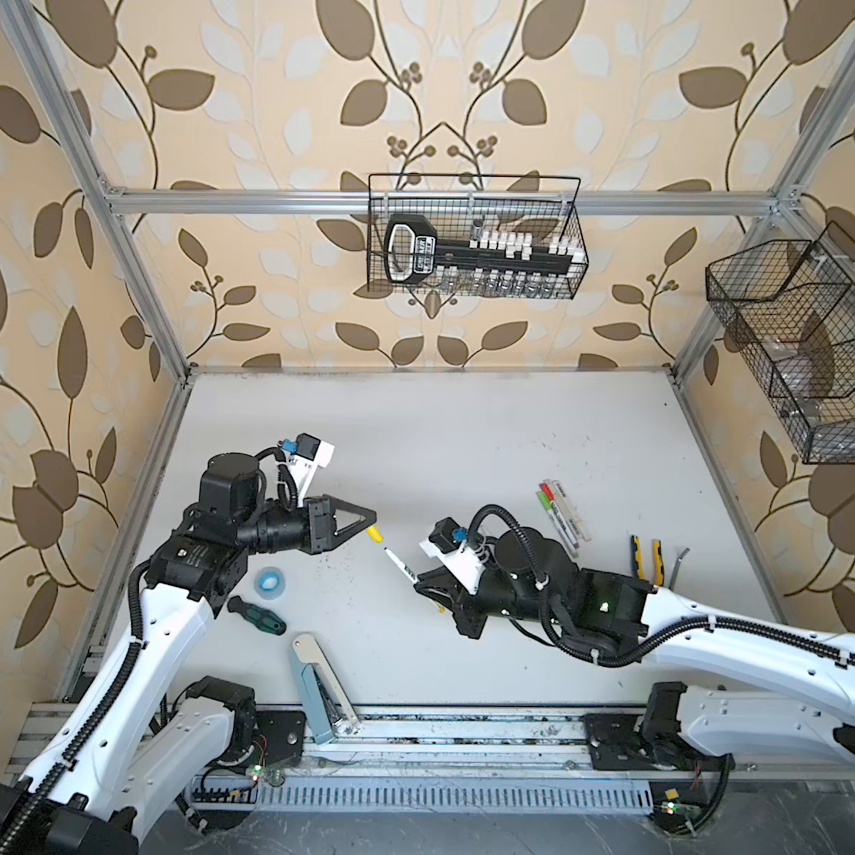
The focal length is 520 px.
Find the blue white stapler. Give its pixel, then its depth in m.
(332, 714), 0.751 m
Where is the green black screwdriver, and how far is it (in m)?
(266, 620), 0.847 m
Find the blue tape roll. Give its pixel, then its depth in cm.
(269, 582), 91.1 cm
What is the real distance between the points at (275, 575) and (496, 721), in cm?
42.2
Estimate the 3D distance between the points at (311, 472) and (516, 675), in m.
0.468
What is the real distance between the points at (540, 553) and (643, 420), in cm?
73.5
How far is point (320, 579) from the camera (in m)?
0.919
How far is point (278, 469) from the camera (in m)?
0.649
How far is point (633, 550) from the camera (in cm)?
93.2
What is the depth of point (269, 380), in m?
1.246
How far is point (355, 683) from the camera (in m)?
0.807
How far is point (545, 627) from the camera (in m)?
0.559
